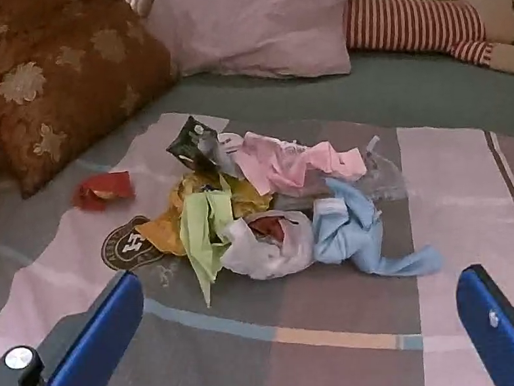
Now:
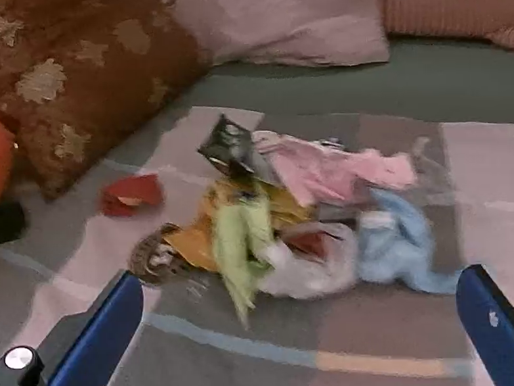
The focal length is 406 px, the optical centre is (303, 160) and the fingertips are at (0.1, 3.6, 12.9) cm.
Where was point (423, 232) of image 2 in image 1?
[372, 218]
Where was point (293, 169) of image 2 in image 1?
[254, 164]
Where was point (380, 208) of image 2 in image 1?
[333, 196]
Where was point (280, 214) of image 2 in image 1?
[242, 203]
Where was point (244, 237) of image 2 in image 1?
[208, 221]
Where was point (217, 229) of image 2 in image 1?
[183, 217]
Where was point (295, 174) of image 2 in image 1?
[256, 168]
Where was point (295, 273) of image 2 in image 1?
[254, 253]
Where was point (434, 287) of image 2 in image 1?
[383, 269]
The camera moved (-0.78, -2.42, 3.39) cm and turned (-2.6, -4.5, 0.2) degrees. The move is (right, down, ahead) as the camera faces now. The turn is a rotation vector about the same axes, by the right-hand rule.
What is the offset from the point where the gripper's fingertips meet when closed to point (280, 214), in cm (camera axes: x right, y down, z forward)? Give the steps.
Same point in image 1: (242, 203)
Lens distortion: small
Corrected for the turn = (242, 203) rotated by (2.6, 4.5, -0.2) degrees = (275, 184)
Disparity in y = 184 − 214 = -30 px
Pixels from centre = 184 − 160 = 24 px
Depth = (focal length × move down − pixels from centre × move ahead) / disparity = (406 × (-2.42) − 24 × 3.39) / (-30) = (-982.52 − 81.36) / (-30) = -1063.88 / (-30) = 35.5 cm
Right of the camera = (x − centre x) × depth / focal length = (280 − 303) × 35.5 / 406 = -2.0 cm
Down from the camera = (y − centre y) × depth / focal length = (214 − 160) × 35.5 / 406 = 4.7 cm
Offset = (right, down, depth) − fingertips = (-2.0, 4.7, 35.5) − (0.1, 3.6, 12.9) = (-2.1, 1.1, 22.6) cm
Is that point where the fingertips would close? no
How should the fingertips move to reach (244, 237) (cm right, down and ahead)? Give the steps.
Same point in image 1: (208, 221)
Lens distortion: small
Corrected for the turn = (208, 221) rotated by (2.6, 4.5, -0.2) degrees = (242, 202)
Disparity in y = 202 − 237 = -35 px
Pixels from centre = 202 − 160 = 42 px
Depth = (focal length × move down − pixels from centre × move ahead) / disparity = (406 × (-2.42) − 42 × 3.39) / (-35) = (-982.52 − 142.38) / (-35) = -1124.9 / (-35) = 32.1 cm
Right of the camera = (x − centre x) × depth / focal length = (244 − 303) × 32.1 / 406 = -4.7 cm
Down from the camera = (y − centre y) × depth / focal length = (237 − 160) × 32.1 / 406 = 6.1 cm
Offset = (right, down, depth) − fingertips = (-4.7, 6.1, 32.1) − (0.1, 3.6, 12.9) = (-4.8, 2.5, 19.2) cm
Is that point where the fingertips would close? no
